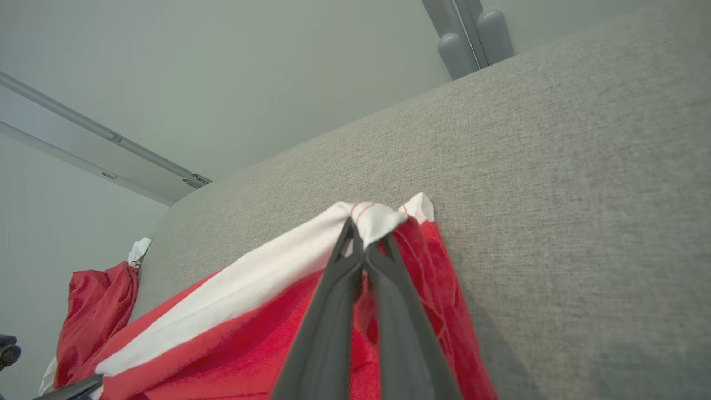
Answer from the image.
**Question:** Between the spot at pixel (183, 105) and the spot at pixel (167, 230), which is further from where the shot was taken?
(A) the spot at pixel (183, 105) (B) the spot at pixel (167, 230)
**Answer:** A

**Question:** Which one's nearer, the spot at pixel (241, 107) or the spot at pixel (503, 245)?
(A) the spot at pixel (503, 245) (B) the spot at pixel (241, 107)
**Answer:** A

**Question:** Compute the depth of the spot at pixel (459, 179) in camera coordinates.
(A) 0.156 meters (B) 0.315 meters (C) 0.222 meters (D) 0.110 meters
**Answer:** A

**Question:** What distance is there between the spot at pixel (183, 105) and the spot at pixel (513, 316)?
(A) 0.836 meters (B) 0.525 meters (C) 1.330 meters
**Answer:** A

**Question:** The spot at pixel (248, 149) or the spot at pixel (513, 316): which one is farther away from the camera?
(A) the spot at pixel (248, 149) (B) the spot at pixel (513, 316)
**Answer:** A

